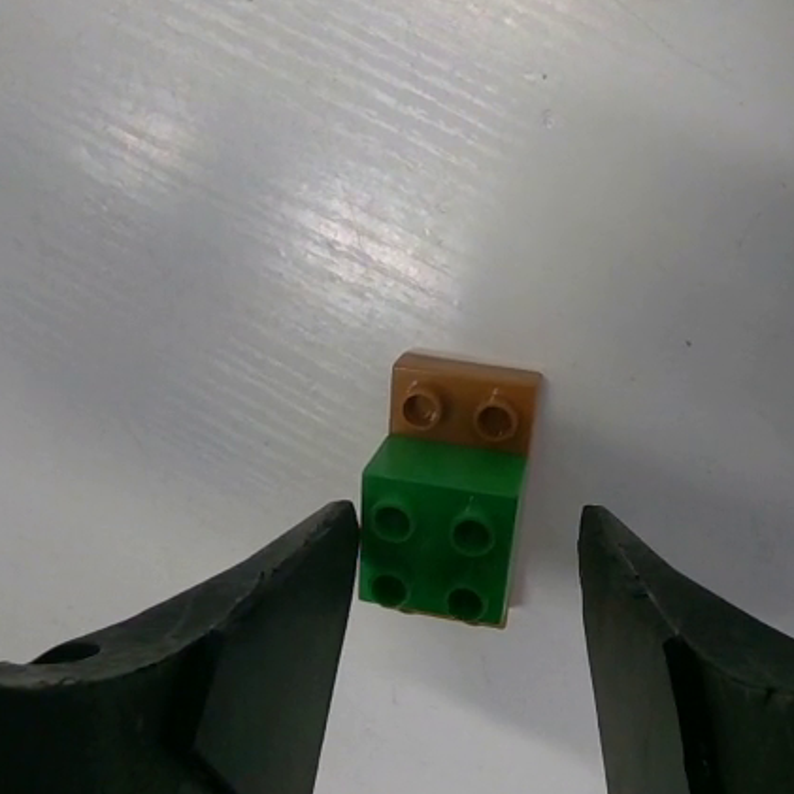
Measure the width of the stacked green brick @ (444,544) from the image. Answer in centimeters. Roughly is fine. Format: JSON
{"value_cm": 3}
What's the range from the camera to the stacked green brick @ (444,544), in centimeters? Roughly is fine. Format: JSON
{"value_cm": 15}
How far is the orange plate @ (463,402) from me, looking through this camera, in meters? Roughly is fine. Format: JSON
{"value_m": 0.16}
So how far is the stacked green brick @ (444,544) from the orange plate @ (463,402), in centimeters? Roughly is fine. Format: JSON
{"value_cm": 3}
